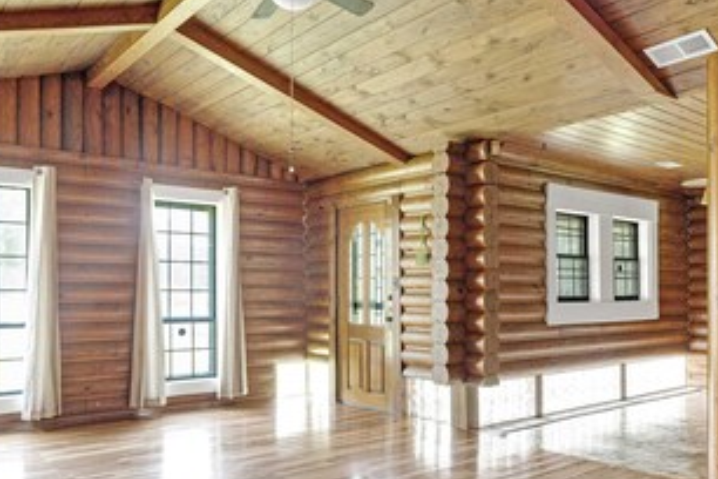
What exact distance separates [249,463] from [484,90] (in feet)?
11.8

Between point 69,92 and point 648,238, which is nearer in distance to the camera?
point 69,92

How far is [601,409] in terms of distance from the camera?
777cm

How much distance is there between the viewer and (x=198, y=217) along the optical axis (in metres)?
8.09

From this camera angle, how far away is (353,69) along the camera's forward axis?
232 inches

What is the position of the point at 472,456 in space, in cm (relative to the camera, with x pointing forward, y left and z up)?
(541, -96, -183)

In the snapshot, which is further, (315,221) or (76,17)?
(315,221)

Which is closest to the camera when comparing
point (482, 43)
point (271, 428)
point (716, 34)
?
point (716, 34)

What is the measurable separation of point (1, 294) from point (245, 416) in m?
2.77

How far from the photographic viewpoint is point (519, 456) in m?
5.41

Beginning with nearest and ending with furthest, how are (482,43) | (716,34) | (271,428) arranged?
1. (716,34)
2. (482,43)
3. (271,428)

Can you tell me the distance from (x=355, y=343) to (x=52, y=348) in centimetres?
327

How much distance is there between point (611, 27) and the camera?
4410 mm

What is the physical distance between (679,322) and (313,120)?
20.3 ft

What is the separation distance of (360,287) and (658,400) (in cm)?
430

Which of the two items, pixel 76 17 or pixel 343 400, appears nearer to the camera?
pixel 76 17

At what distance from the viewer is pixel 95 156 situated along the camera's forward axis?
720 centimetres

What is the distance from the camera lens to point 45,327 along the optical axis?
6646 millimetres

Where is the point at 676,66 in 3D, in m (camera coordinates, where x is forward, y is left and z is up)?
(4.65, -2.20, 1.17)

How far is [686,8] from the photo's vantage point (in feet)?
13.2

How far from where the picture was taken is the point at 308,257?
28.6 feet

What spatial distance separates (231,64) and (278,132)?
1626 millimetres

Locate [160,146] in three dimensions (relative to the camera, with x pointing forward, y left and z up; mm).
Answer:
(7666, 2221, 1012)
